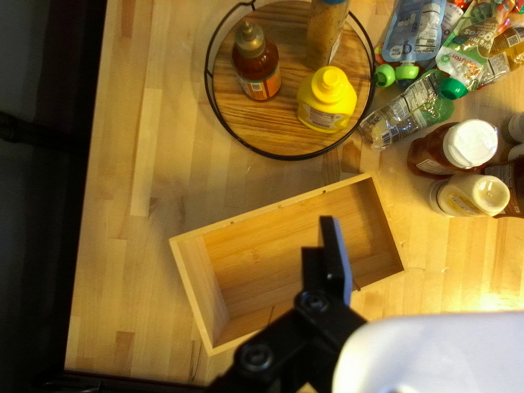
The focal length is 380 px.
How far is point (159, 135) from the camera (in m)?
0.58
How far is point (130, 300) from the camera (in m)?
0.58
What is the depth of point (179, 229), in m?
0.58
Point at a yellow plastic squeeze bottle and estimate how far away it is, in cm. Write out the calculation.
Pixel: (326, 96)
Endpoints: (299, 86), (353, 111)
Apparent size = sqrt((353 - 299)^2 + (111 - 86)^2) = 60 px
Actual size ≈ 6.9 cm
Distance from the camera = focal length * actual size / apparent size = 380 * 6.9 / 60 = 43.7 cm
